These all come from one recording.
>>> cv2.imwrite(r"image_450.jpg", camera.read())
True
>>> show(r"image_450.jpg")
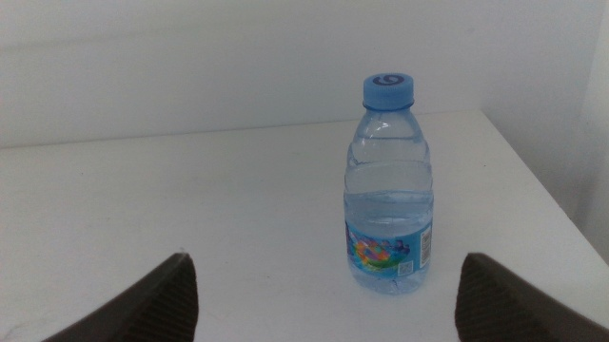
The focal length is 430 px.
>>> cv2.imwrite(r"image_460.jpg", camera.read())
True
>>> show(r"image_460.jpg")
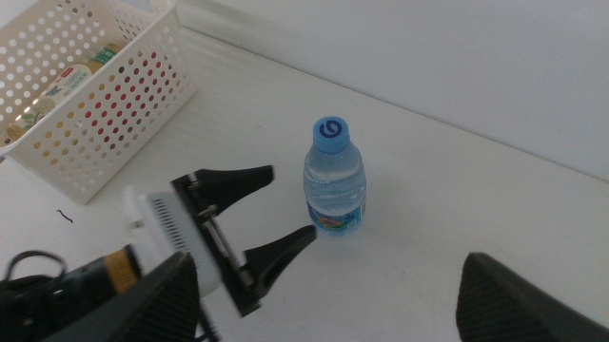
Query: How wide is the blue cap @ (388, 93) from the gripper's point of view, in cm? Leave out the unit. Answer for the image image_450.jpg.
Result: 2.9
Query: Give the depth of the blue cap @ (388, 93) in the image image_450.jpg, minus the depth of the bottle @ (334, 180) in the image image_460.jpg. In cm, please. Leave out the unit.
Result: -15.0
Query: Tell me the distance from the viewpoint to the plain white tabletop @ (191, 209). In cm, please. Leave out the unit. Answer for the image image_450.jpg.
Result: 46.5
